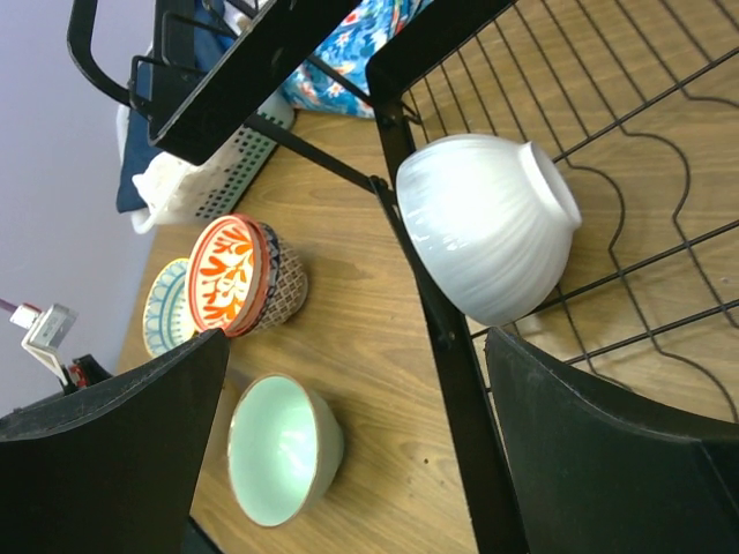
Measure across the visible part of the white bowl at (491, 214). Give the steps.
Real size ~ 10.3 cm
Opposite edges: (445, 138), (540, 303)
Size in pixels = sqrt((540 - 445)**2 + (303 - 138)**2) = 190 px
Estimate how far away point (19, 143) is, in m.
0.67
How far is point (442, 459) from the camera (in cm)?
32.9
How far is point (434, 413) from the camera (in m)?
0.34
